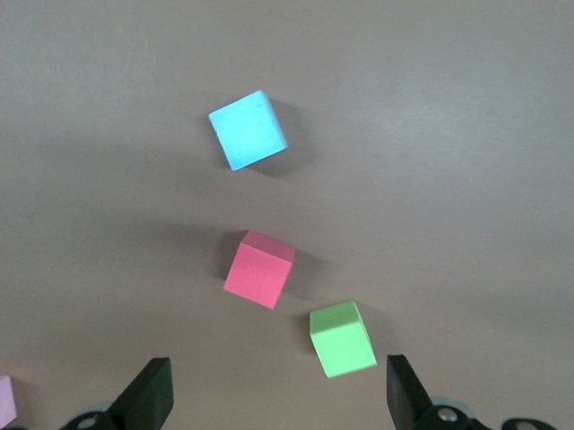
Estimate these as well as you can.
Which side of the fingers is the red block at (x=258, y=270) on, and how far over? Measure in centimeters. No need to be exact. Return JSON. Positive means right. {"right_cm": -4}
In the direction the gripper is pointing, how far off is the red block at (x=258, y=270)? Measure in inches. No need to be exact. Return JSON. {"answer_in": 9}
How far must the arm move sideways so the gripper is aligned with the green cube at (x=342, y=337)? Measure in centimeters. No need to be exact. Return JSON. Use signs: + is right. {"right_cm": 6}
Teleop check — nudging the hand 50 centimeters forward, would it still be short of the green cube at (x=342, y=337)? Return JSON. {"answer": false}
